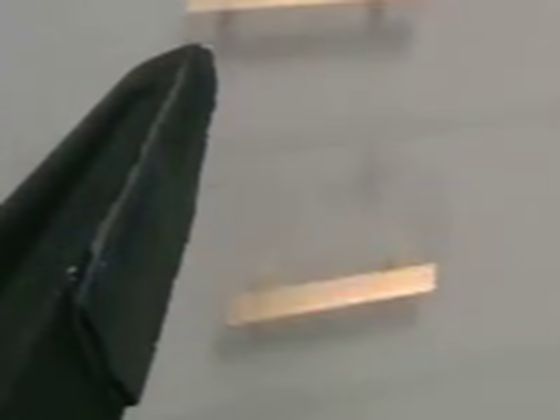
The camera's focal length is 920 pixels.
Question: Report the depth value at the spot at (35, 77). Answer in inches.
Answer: About 24.3 in

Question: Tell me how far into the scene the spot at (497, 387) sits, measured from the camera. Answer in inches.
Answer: About 31.4 in

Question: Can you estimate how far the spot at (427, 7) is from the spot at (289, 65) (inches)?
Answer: About 4.0 in

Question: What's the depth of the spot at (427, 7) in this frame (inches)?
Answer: About 24.4 in

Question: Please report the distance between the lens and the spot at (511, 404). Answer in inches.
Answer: About 31.9 in

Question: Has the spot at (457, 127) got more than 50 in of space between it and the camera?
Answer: No

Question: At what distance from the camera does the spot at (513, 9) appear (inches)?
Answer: About 24.7 in

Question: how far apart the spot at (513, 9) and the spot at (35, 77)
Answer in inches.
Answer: About 12.5 in

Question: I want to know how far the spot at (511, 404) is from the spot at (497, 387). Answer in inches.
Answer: About 1.0 in

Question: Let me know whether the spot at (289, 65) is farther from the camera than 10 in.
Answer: Yes

